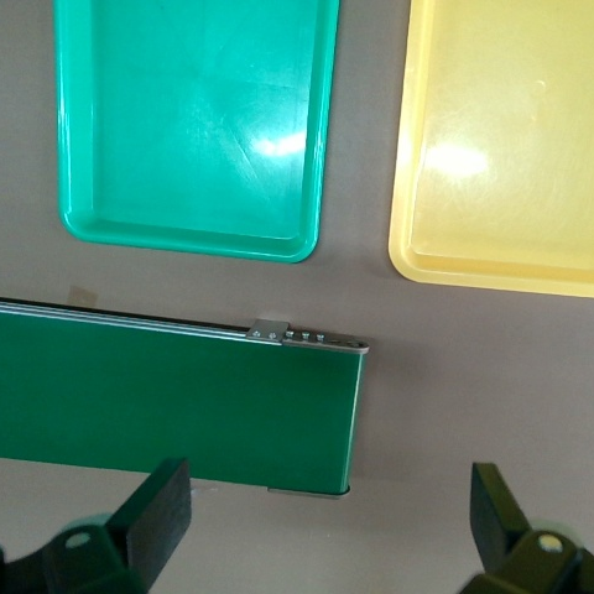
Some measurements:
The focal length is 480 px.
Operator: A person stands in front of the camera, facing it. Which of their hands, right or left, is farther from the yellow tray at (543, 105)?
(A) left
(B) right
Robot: B
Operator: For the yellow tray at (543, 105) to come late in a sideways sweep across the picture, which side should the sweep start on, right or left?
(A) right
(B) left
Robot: B
